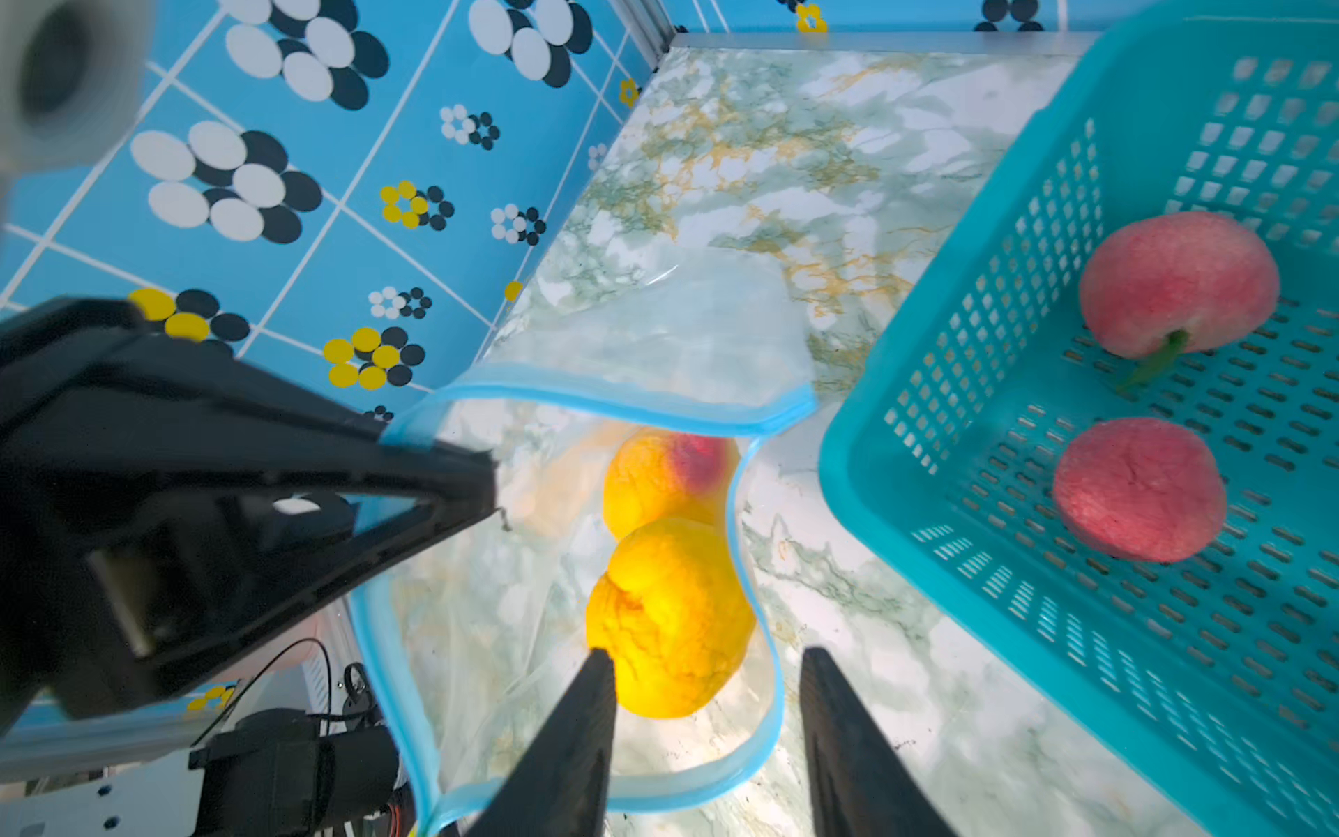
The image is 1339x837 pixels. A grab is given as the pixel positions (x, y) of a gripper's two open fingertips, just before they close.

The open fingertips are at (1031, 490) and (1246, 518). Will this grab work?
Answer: Yes

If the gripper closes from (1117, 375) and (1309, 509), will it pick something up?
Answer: No

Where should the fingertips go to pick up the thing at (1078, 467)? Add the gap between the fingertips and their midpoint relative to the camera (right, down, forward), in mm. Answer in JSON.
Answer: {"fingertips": [[1051, 430], [1226, 572]], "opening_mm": 81, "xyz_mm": [204, 37, 220]}

